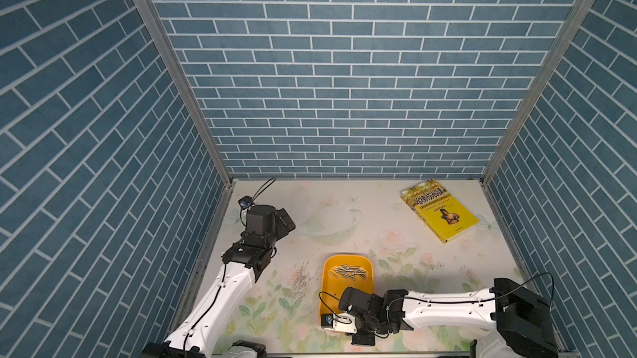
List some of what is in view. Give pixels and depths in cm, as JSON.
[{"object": "yellow paperback book", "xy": [449, 220], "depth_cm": 105.4}]
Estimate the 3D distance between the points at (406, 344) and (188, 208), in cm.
86.0
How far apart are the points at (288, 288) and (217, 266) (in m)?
0.272
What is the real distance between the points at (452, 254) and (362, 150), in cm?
54.7
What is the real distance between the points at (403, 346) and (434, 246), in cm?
37.8
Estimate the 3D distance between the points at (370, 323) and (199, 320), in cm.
37.4
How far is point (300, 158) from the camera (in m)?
1.178
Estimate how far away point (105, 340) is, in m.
0.630
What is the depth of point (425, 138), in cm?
110.4
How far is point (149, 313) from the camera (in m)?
0.774
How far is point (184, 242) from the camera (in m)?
0.945
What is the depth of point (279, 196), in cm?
119.0
